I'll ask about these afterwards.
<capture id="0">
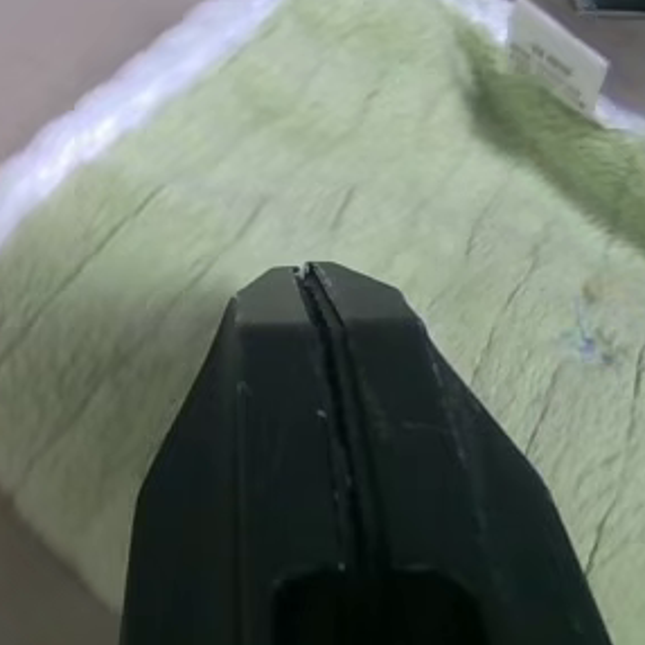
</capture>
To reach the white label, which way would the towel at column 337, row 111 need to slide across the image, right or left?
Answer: right
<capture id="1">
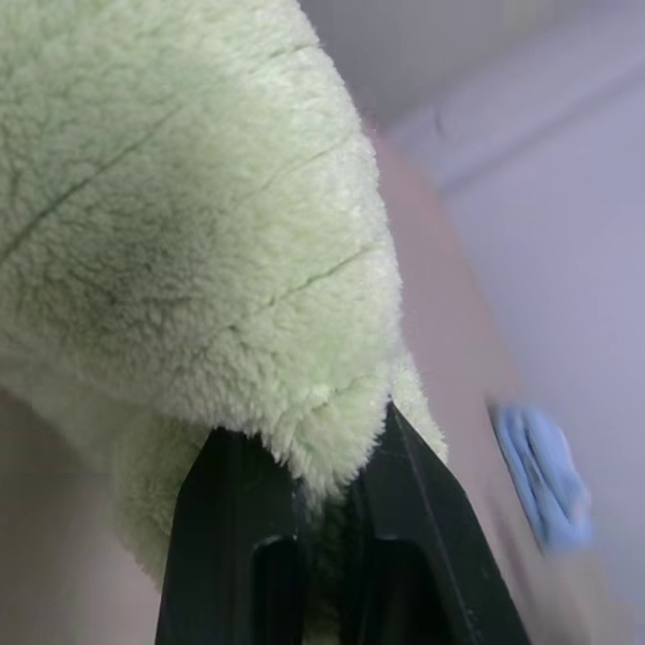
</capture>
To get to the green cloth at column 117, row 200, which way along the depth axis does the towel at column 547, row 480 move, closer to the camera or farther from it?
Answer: closer
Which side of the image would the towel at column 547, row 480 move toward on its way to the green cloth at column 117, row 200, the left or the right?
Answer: left
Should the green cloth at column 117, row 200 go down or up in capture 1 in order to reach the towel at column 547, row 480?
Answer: down
